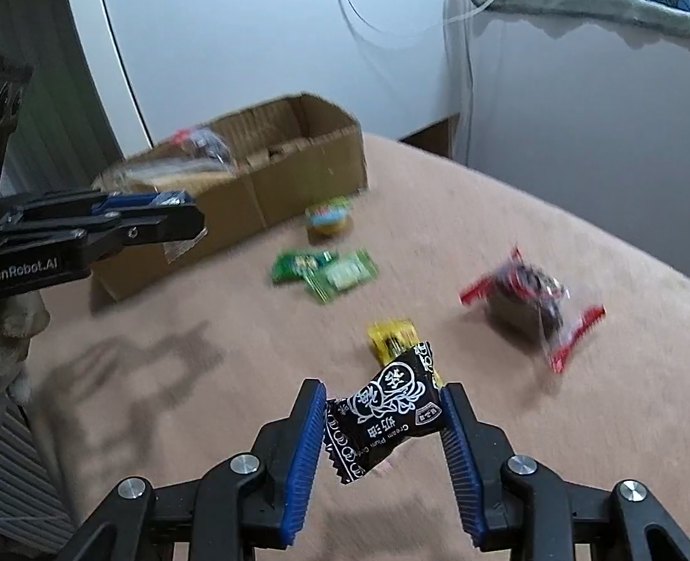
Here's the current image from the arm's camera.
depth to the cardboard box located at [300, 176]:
30 centimeters.
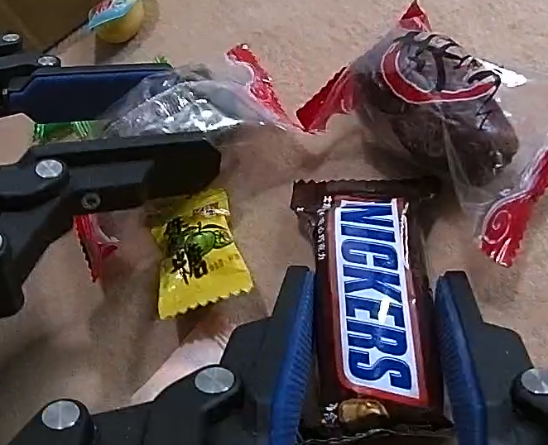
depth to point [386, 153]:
15 centimeters.
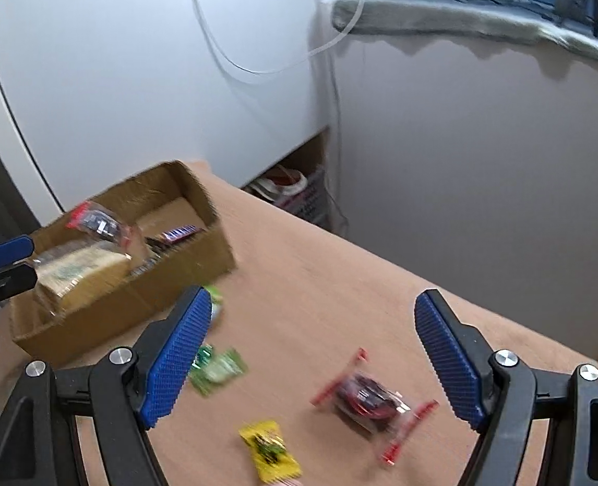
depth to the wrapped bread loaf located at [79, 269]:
26 centimeters.
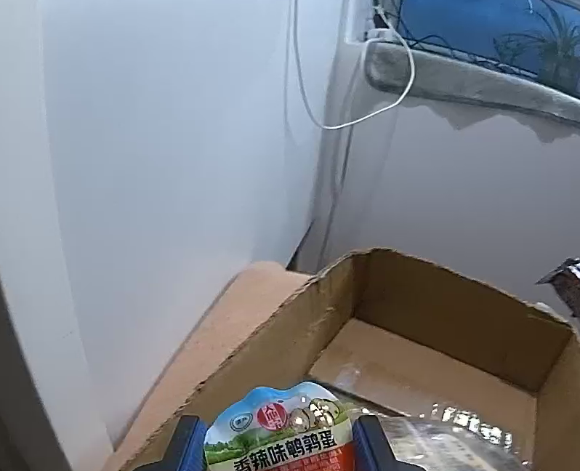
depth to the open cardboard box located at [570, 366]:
23 centimeters.
